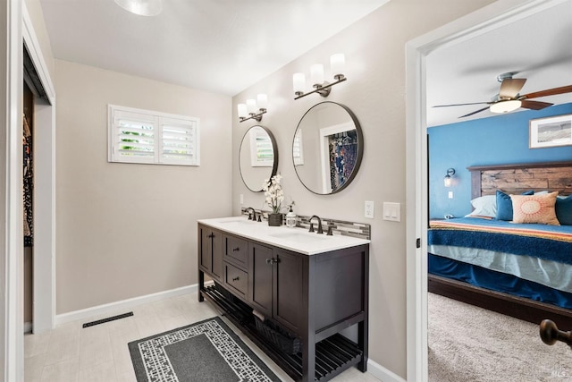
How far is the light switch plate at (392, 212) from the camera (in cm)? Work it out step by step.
Edges: (391, 202), (391, 221)
Actual span ≈ 12.4 cm
Apparent span = 221 − 202 = 19 px
Focal length ≈ 270 px
Depth = focal length × actual span ÷ apparent span = 270 × 12.4 ÷ 19 = 176.2 cm
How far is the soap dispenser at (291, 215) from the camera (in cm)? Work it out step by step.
Edges: (291, 203), (291, 227)
Actual span ≈ 21.8 cm
Apparent span = 227 − 203 = 24 px
Depth = focal length × actual span ÷ apparent span = 270 × 21.8 ÷ 24 = 245.2 cm
